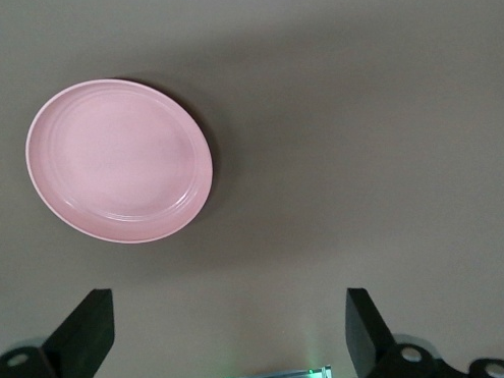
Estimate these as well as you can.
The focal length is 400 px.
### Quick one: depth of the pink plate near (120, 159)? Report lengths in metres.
0.448 metres

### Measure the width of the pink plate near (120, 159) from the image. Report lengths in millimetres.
197 millimetres

